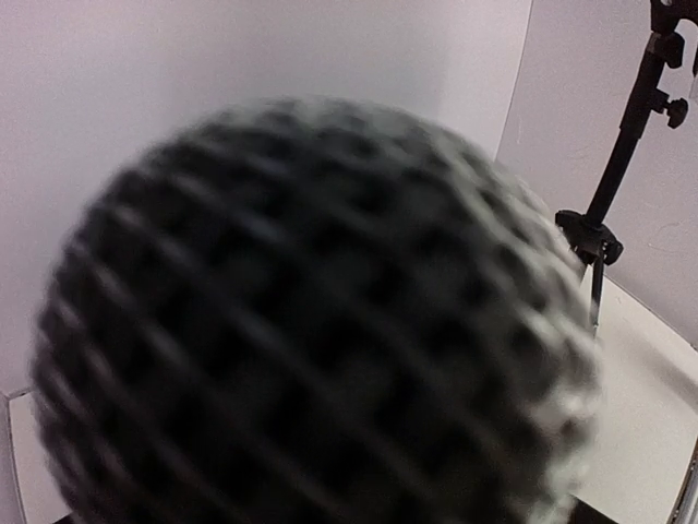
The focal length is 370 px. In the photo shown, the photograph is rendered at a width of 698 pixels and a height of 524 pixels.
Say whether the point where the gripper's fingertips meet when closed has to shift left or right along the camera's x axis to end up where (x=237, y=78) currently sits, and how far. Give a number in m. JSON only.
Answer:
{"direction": "left", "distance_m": 0.123}

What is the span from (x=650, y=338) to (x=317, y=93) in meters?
0.77

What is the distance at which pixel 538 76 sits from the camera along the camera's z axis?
70.7 cm

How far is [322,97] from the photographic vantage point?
49.6 centimetres

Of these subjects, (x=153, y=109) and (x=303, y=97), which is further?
(x=303, y=97)

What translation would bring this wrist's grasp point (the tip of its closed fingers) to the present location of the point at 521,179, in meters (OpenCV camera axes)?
(0.463, -0.244, 0.757)

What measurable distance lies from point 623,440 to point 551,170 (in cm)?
61.5

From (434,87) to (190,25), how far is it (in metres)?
0.44

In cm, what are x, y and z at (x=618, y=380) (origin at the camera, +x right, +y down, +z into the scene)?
(47.7, 21.2, 48.4)

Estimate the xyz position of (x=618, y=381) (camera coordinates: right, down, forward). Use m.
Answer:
(0.475, 0.214, 0.482)

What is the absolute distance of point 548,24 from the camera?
629 millimetres

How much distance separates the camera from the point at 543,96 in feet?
2.35

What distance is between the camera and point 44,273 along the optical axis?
368 millimetres

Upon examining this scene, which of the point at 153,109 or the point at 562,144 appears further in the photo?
the point at 562,144

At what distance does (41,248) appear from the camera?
35.2 centimetres

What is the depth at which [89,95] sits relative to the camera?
30.8cm

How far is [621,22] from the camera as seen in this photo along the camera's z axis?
19.55 inches

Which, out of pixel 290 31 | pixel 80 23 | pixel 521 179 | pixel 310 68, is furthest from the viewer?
pixel 521 179

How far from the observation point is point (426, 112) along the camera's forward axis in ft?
2.10

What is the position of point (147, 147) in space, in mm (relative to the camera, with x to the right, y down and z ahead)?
(-223, -125, 384)

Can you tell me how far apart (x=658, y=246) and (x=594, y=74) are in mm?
393

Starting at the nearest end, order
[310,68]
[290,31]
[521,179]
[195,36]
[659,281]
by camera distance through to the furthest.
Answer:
1. [195,36]
2. [290,31]
3. [310,68]
4. [659,281]
5. [521,179]

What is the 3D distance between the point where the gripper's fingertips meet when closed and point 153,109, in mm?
405

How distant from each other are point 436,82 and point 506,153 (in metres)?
0.36

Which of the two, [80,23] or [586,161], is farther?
[586,161]

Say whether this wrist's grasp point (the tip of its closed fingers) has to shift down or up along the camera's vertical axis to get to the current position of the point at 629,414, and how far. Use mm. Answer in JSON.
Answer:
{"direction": "down", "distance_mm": 202}

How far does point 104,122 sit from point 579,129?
0.88 metres
